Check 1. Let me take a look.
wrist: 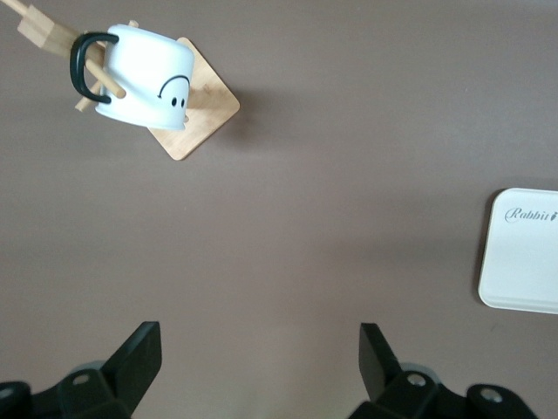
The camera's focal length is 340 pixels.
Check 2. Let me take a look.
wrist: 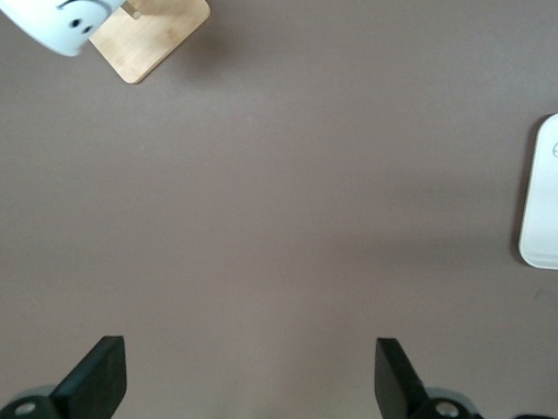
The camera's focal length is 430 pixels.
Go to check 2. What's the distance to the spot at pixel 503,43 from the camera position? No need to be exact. About 0.57 metres.
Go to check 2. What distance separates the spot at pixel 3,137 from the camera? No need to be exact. Looks like 0.64 metres.
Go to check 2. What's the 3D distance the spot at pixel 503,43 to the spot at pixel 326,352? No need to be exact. I get 0.52 metres.
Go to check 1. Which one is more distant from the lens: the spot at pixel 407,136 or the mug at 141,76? The spot at pixel 407,136, it's more distant.
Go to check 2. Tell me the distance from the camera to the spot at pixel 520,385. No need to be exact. About 0.66 metres.
